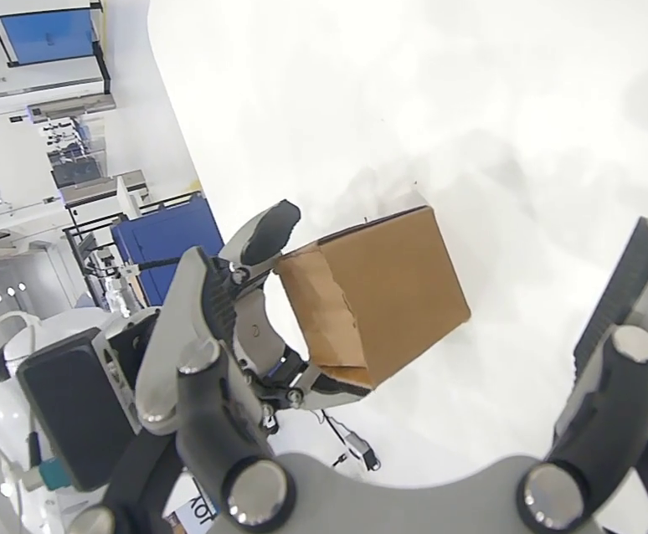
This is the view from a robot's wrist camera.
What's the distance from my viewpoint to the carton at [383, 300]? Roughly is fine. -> Around 23 cm.
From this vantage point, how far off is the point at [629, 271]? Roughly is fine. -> Around 8 cm.
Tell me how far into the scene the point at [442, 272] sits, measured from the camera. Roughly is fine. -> Around 24 cm.
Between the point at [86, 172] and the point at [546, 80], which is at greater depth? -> The point at [86, 172].
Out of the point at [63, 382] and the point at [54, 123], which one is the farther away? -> The point at [54, 123].
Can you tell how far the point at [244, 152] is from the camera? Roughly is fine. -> Around 50 cm.
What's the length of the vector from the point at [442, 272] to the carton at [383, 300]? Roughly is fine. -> Around 4 cm.
